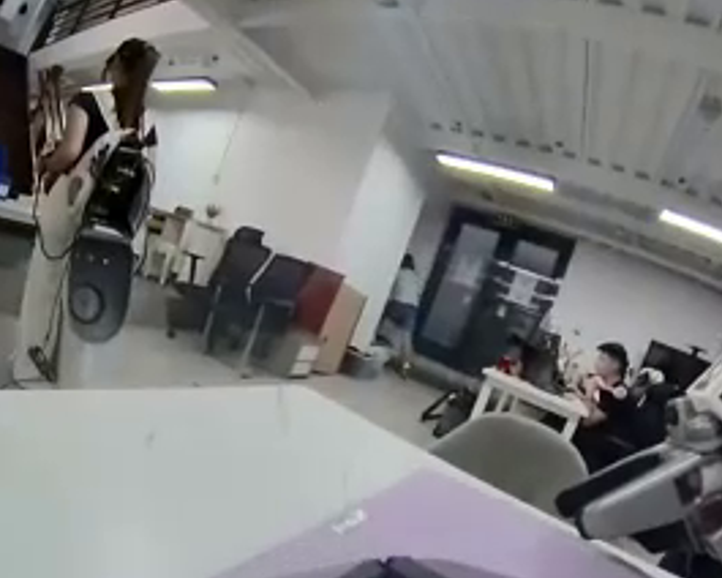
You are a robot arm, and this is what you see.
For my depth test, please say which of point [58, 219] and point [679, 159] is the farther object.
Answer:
point [679, 159]
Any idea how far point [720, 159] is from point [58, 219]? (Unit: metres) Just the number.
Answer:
4.25
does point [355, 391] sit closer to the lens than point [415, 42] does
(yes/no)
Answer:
No.
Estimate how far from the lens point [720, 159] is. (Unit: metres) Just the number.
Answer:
2.56
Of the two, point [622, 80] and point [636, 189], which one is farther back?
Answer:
point [636, 189]
